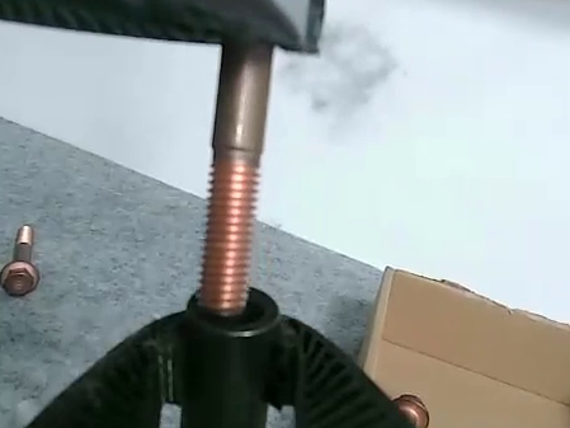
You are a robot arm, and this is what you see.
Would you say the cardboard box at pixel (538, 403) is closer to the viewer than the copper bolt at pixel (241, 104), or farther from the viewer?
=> Farther.
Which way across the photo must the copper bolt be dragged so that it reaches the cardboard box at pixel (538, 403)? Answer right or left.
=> Right.
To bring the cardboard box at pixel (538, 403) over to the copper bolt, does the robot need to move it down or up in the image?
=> Up.
